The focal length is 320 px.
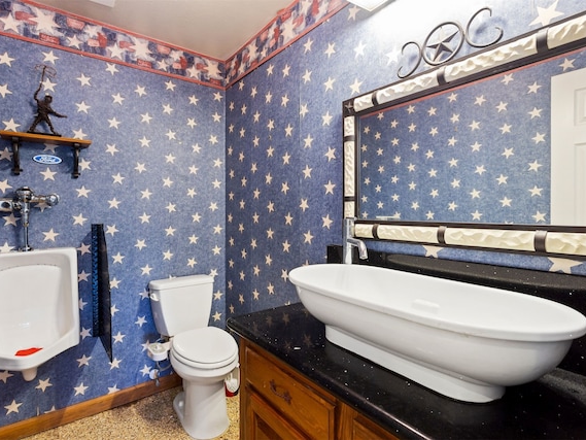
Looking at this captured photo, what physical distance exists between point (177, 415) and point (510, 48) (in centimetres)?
238

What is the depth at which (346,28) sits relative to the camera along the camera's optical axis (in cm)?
147

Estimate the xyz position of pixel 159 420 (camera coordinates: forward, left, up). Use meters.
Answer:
(1.91, 0.80, -1.20)

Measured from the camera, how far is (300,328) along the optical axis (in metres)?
1.11

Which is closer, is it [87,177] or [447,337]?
[447,337]

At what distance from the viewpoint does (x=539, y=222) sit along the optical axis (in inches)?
35.2

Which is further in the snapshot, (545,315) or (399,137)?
(399,137)

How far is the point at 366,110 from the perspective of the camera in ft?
4.48

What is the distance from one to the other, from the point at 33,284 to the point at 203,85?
1658 millimetres

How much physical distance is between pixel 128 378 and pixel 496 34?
2.59 metres

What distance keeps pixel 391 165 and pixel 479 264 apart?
50cm

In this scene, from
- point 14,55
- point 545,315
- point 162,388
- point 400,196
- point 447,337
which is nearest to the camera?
point 447,337

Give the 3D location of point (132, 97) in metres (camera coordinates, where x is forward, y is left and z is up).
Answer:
(2.06, 1.04, 0.79)

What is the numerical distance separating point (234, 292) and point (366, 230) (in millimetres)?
1338

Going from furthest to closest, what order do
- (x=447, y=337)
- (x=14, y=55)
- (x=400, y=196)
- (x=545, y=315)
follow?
(x=14, y=55), (x=400, y=196), (x=545, y=315), (x=447, y=337)

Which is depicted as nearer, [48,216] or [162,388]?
[48,216]

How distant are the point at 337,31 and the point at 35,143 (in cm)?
174

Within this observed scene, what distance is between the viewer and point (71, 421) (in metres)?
1.90

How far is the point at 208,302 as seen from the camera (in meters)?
2.21

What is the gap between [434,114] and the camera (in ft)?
3.80

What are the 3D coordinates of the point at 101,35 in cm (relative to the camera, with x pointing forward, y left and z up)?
(194, 117, 112)

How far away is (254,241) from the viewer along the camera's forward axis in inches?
84.3

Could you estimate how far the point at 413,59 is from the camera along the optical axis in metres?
1.21
